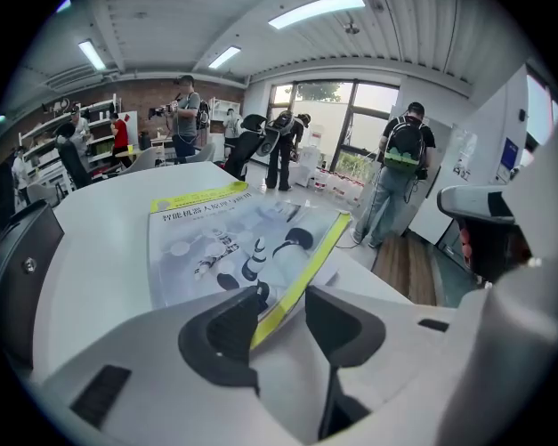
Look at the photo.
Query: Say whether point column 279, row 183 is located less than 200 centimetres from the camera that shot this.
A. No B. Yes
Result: A. No
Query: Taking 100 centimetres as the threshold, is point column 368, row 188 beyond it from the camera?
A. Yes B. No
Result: A. Yes
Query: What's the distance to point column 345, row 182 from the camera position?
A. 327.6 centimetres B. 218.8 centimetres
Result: B. 218.8 centimetres
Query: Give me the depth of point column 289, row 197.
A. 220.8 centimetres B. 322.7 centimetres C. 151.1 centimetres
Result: A. 220.8 centimetres
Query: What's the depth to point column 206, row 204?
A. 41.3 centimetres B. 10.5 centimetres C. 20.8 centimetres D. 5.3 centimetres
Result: C. 20.8 centimetres
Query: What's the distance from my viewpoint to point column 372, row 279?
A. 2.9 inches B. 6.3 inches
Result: B. 6.3 inches
